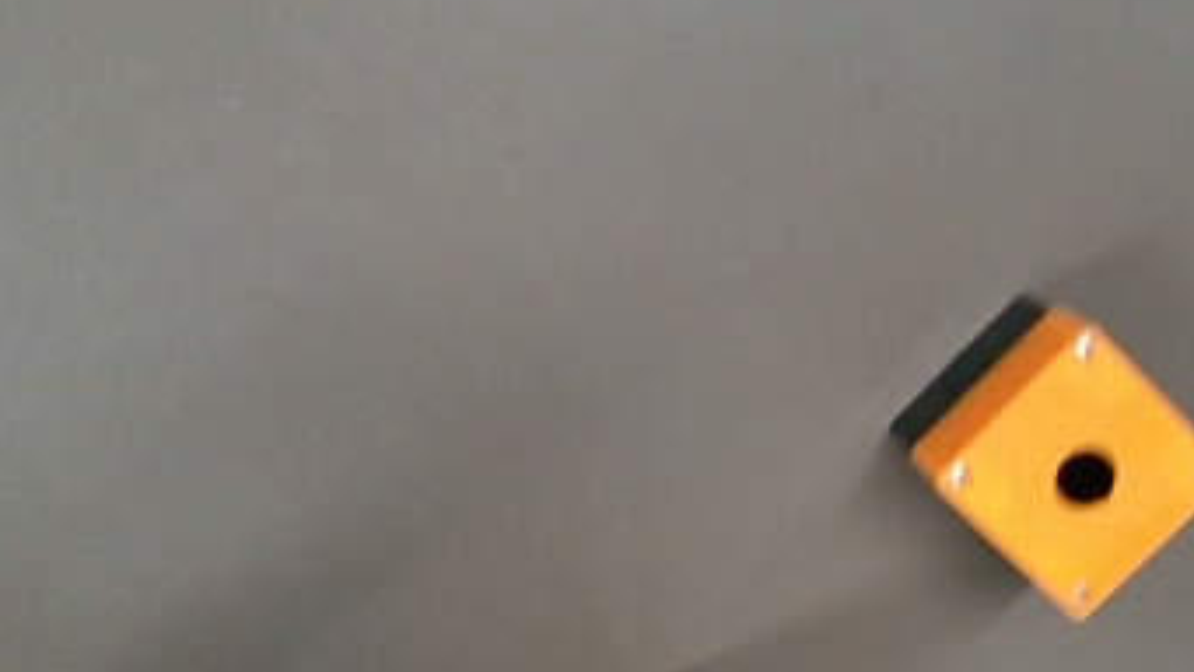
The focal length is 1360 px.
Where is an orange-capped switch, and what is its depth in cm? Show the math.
Location: (1041, 435)
Edges: (962, 354), (1157, 549)
Size in pixels = sqrt((1157 - 962)^2 + (549 - 354)^2) = 276 px
Actual size ≈ 9.8 cm
Depth = focal length * actual size / size in pixels = 1360 * 9.8 / 276 = 48.3 cm
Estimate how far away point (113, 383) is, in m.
0.475
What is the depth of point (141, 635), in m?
0.502
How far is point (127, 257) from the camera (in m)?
0.463
